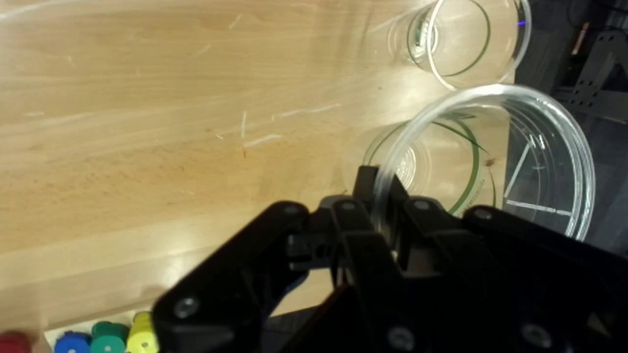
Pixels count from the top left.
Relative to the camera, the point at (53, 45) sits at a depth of 0.325 m.
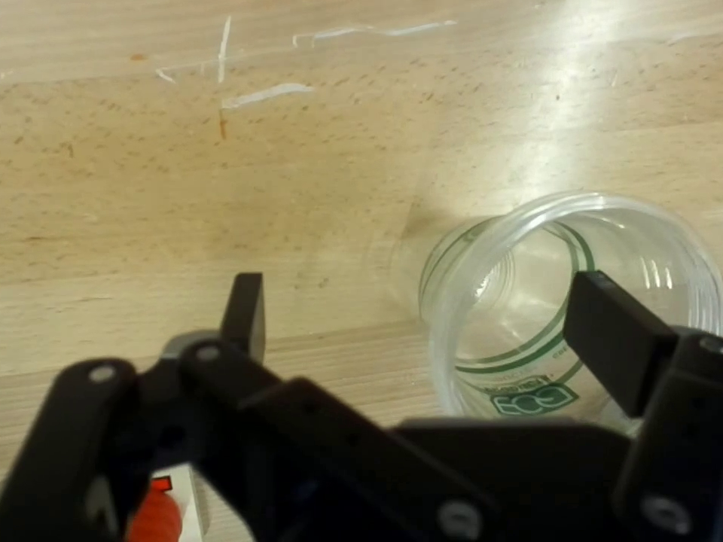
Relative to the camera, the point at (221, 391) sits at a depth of 0.095 m.
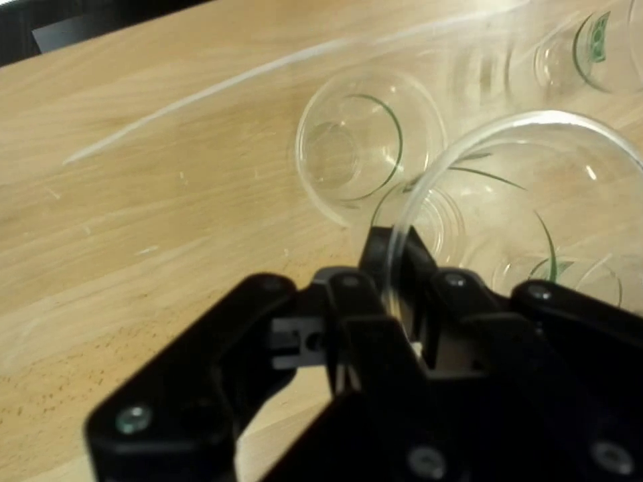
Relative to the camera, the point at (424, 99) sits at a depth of 0.403 m.
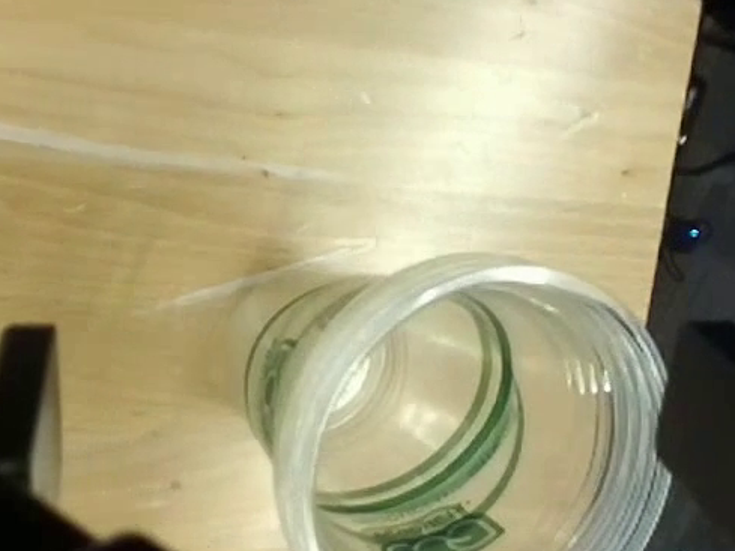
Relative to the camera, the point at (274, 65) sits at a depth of 0.338 m.
